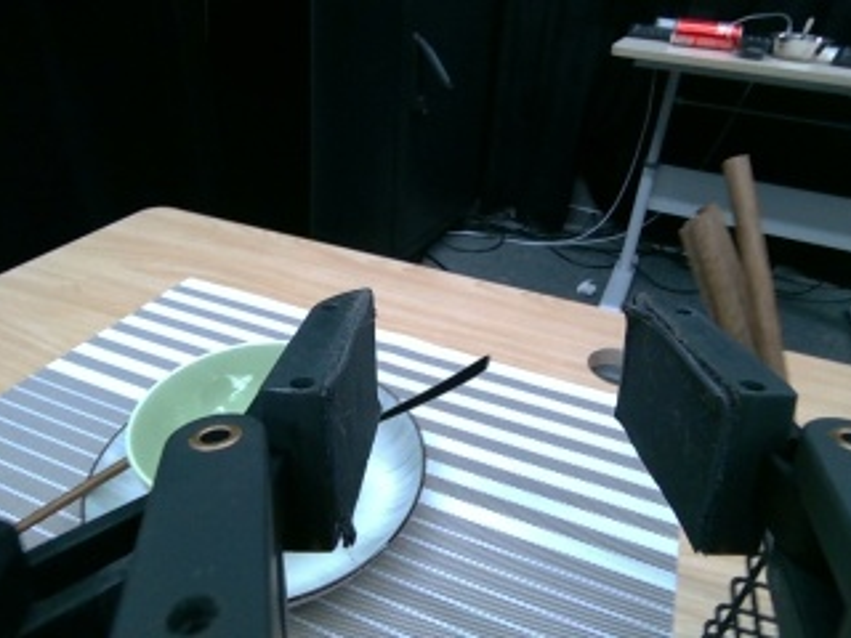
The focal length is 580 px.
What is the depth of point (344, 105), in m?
1.498
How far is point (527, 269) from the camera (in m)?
1.918
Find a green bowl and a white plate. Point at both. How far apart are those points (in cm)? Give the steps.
Green bowl: pixel (208, 386), depth ≈ 32.9 cm
White plate: pixel (320, 570), depth ≈ 28.5 cm
Gap in the image plane ≈ 11.3 cm
Depth gap = 32.9 - 28.5 = 4.4 cm
Distance = √(gap in the image plane² + depth gap²) = √(11.3² + 4.4²) = 12.1 cm
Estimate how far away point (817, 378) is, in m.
0.467
